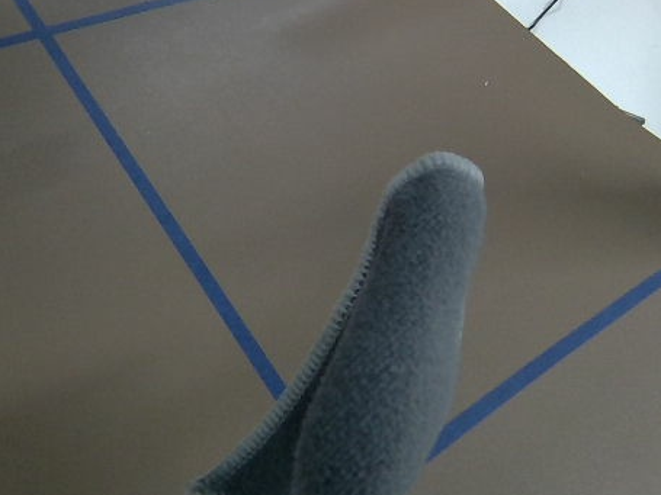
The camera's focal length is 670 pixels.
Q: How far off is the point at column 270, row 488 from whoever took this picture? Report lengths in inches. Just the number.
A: 7.5
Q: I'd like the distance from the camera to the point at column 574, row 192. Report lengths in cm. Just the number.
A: 53.0
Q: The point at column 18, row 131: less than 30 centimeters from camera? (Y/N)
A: N.
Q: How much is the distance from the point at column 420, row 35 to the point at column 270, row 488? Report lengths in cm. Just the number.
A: 49.2
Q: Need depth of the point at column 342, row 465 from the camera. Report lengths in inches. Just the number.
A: 6.4
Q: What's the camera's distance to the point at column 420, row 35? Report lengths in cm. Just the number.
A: 60.0
